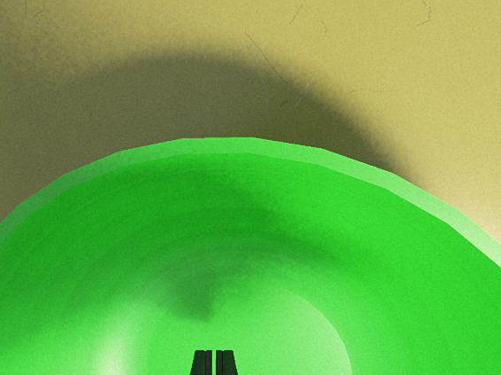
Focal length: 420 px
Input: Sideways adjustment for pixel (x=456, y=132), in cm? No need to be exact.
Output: 7 cm right.
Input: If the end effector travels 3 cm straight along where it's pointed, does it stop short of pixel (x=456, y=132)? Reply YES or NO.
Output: NO.
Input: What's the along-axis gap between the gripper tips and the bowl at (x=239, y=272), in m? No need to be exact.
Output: 0.02 m.
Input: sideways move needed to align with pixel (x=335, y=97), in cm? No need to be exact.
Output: 3 cm right.
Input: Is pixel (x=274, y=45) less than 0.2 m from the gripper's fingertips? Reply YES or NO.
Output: YES.
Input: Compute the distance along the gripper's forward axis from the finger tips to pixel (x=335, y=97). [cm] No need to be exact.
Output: 2 cm.
